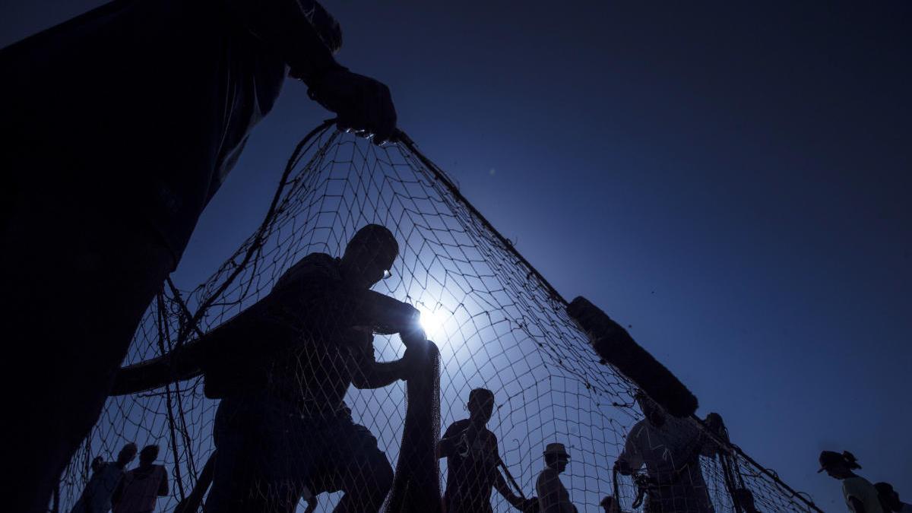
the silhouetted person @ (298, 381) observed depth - 2133 millimeters
